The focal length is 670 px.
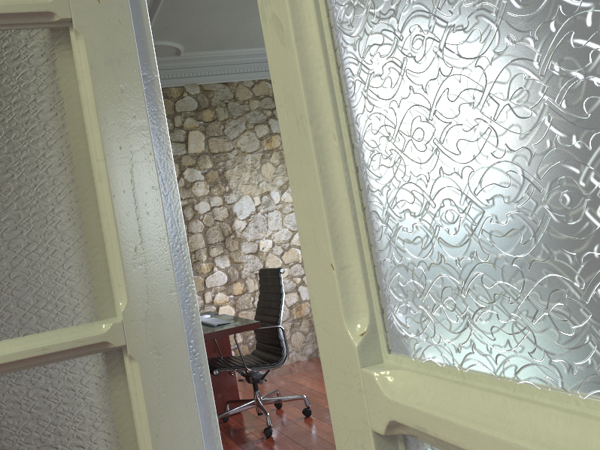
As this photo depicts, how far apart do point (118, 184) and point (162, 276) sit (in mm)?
134

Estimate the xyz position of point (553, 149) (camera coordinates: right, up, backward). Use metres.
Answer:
(0.08, 0.02, -0.21)

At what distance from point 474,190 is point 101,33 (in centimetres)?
74

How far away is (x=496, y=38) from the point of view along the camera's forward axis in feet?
0.75

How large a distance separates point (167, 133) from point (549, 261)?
0.75 meters

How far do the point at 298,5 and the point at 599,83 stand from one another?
20 centimetres

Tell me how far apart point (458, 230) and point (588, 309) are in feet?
0.22

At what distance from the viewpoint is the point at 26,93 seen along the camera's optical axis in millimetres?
849

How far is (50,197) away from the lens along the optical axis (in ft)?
2.79

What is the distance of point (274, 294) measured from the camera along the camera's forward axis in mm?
4581

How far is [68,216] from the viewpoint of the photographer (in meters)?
0.86

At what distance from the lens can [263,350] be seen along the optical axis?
4696 millimetres

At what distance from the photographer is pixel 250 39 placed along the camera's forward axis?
5.89 meters

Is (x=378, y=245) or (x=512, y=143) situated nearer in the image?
(x=512, y=143)

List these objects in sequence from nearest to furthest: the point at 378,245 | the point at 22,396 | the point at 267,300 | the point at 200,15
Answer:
the point at 378,245
the point at 22,396
the point at 267,300
the point at 200,15

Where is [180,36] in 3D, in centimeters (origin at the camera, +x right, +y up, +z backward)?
(-99, 156, -546)

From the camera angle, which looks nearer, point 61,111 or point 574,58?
point 574,58

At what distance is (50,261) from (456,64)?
2.33ft

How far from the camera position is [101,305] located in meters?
0.86

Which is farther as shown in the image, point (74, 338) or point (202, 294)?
point (202, 294)

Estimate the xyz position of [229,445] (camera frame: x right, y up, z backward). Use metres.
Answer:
(-0.44, -1.38, -4.19)

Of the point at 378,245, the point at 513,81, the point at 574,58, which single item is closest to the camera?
the point at 574,58

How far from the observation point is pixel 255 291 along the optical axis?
6.36 m
